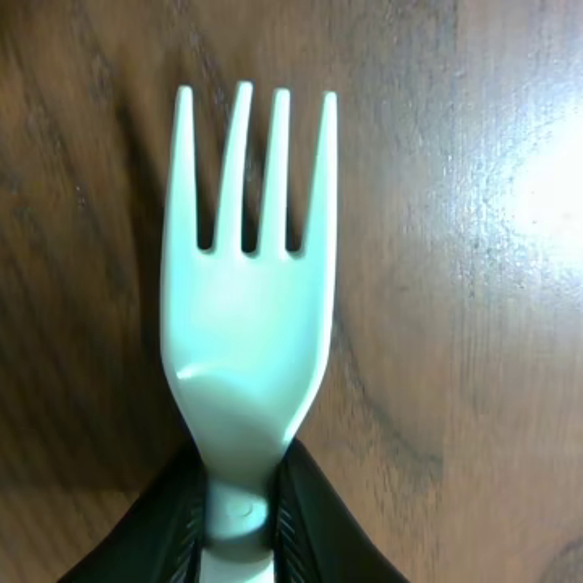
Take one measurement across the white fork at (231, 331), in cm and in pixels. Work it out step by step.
True size: about 2.5 cm
Endpoints: (160, 328), (329, 336)
Size in pixels = sqrt((329 - 160)^2 + (336 - 328)^2) = 169 px
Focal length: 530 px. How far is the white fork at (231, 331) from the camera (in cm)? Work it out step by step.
Distance from the camera = focal length * true size / size in pixels = 530 * 2.5 / 169 = 7.8 cm
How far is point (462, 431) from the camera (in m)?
0.092
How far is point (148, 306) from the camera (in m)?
0.083
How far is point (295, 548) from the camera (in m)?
0.070
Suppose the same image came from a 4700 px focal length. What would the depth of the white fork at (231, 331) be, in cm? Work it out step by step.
Distance from the camera = focal length * true size / size in pixels = 4700 * 2.5 / 169 = 69.5 cm
